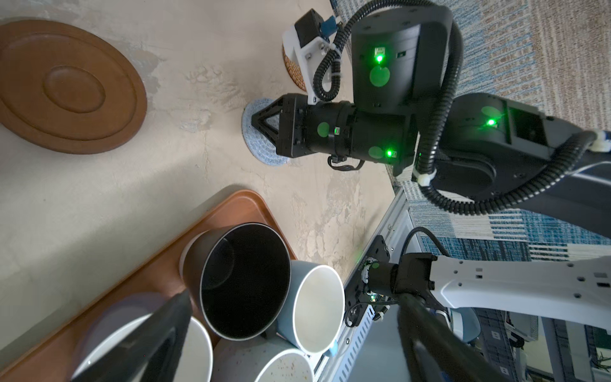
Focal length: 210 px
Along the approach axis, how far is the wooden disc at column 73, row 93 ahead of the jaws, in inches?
5.9 in.
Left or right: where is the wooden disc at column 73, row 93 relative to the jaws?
Left, as far as I can tell.
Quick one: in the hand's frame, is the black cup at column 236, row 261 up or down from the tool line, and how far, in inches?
Shift 4.5 in down.
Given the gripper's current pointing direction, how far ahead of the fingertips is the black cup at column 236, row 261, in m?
0.138 m.
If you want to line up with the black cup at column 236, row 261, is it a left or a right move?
Hmm, left.
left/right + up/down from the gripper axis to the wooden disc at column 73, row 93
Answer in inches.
Move 7.8 in left and 2.8 in up.
